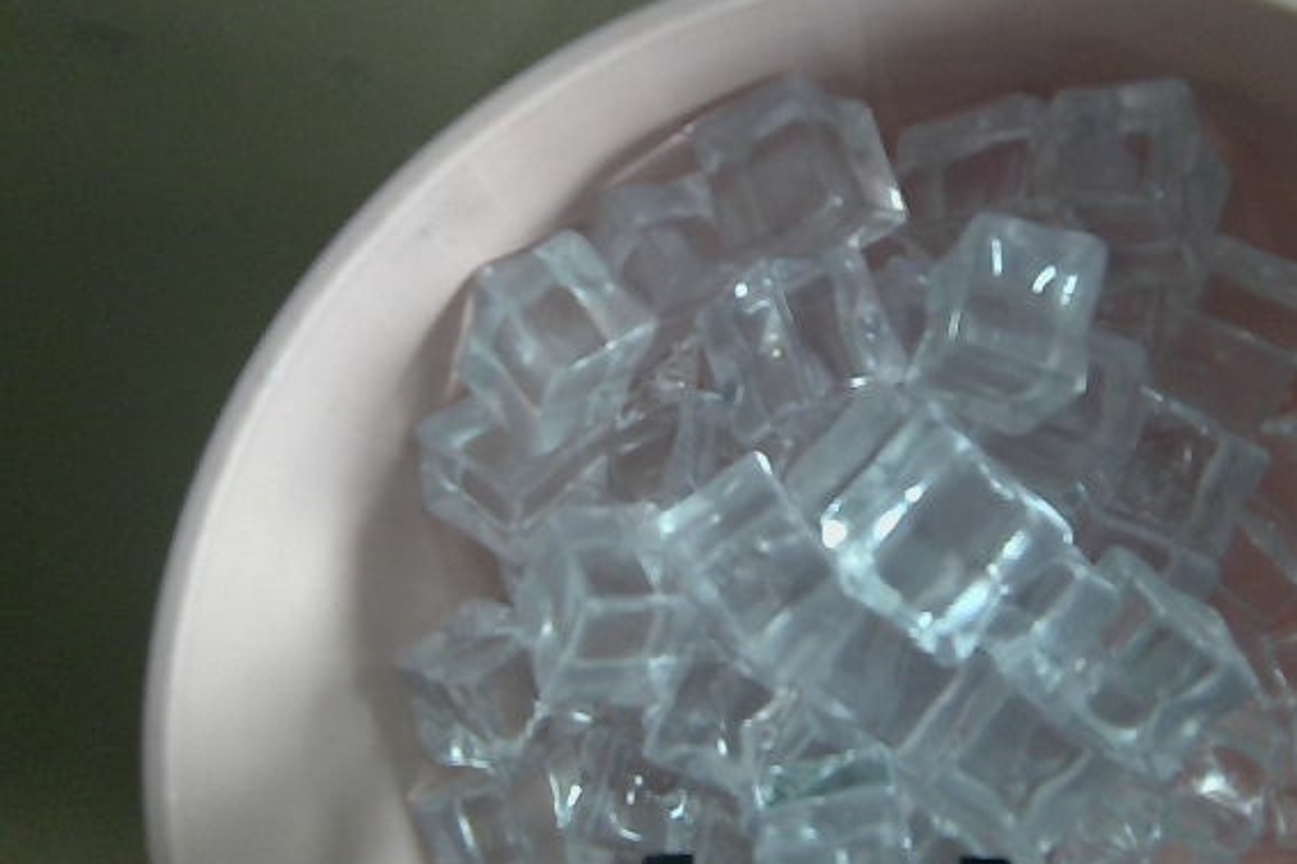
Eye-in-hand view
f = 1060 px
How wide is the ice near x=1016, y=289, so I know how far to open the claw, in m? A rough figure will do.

Approximately 0.02 meters.

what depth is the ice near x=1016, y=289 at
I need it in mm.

Approximately 155 millimeters.

